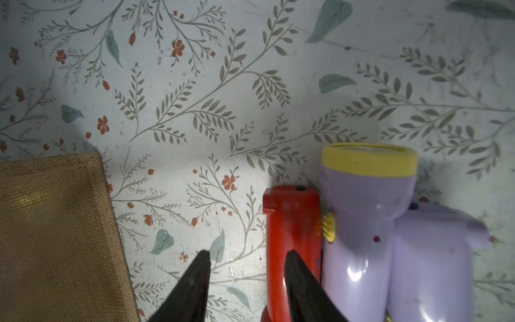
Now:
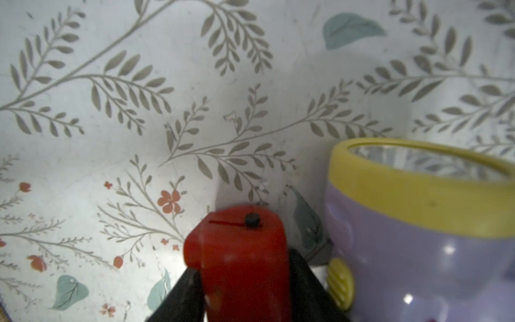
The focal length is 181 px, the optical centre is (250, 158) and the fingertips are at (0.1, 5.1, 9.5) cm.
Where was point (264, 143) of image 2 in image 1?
[286, 146]
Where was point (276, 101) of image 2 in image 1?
[293, 122]
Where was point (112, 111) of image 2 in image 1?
[202, 129]
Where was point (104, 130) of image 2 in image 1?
[197, 139]
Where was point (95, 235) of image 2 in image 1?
[183, 203]
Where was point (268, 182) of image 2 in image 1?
[288, 171]
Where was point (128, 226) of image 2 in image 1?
[203, 197]
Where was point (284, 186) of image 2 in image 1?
[299, 174]
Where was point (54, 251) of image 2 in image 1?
[159, 212]
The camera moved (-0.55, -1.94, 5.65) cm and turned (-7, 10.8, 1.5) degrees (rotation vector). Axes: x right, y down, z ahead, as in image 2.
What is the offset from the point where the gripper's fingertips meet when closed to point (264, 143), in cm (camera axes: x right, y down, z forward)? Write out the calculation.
Same point in image 1: (286, 146)
Lens distortion: small
With the camera's turn undone = (286, 146) rotated by (7, -10.8, -1.5) degrees = (251, 123)
Disparity in y = 123 - 143 = -20 px
Pixels from centre = 123 - 158 = -35 px
Depth = (focal length * move down - pixels from centre * move ahead) / disparity = (181 * (-1.94) - (-35) * 5.65) / (-20) = (-351.14 - (-197.75)) / (-20) = -153.39 / (-20) = 7.7 cm
Right of the camera = (x - centre x) * depth / focal length = (264 - 250) * 7.7 / 181 = 0.6 cm
Down from the camera = (y - centre y) * depth / focal length = (143 - 158) * 7.7 / 181 = -0.6 cm
Offset = (right, down, depth) - fingertips = (0.6, -0.6, 7.7) - (0.1, 5.1, 9.5) = (0.5, -5.7, -1.8) cm
Between the fingers? no
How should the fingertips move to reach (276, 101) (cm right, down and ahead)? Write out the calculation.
Same point in image 1: (293, 122)
Lens distortion: small
With the camera's turn undone = (293, 122) rotated by (7, -10.8, -1.5) degrees = (258, 99)
Disparity in x = 258 - 276 = -18 px
Pixels from centre = 258 - 250 = 8 px
Depth = (focal length * move right - pixels from centre * move ahead) / disparity = (181 * (-0.55) - 8 * 5.65) / (-18) = (-99.55 - 45.2) / (-18) = -144.75 / (-18) = 8.0 cm
Right of the camera = (x - centre x) * depth / focal length = (276 - 250) * 8.0 / 181 = 1.1 cm
Down from the camera = (y - centre y) * depth / focal length = (101 - 158) * 8.0 / 181 = -2.5 cm
Offset = (right, down, depth) - fingertips = (1.1, -2.5, 8.0) - (0.1, 5.1, 9.5) = (1.0, -7.6, -1.5) cm
Between the fingers? no
